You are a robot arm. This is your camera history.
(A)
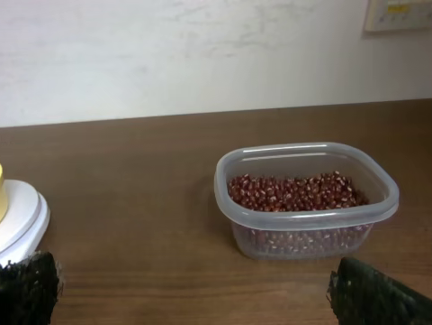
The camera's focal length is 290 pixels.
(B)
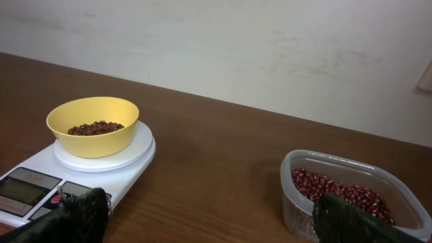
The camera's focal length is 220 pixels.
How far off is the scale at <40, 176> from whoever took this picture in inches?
11.2 inches
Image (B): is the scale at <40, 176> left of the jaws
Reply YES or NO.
YES
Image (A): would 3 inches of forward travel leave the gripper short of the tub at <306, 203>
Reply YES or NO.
YES
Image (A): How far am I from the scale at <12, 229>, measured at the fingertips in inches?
11.1 inches
